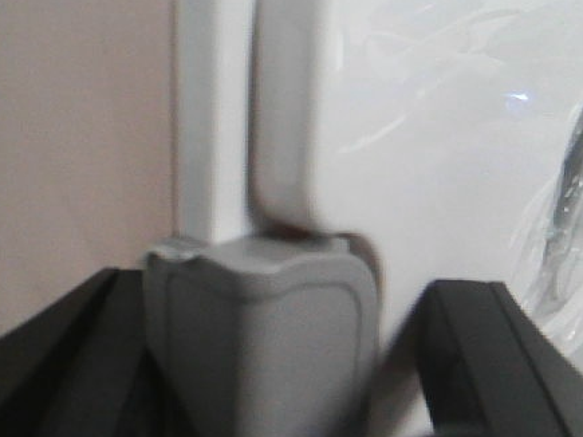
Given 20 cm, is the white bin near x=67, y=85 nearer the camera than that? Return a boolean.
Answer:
True
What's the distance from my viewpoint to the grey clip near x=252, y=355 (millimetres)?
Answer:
About 86 mm
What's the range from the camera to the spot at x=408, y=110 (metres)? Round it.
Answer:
About 0.10 m
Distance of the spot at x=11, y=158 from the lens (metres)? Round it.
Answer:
About 0.12 m
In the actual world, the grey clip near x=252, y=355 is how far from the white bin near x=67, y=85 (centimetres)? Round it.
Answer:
About 5 cm
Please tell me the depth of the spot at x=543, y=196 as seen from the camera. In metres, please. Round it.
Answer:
About 0.16 m
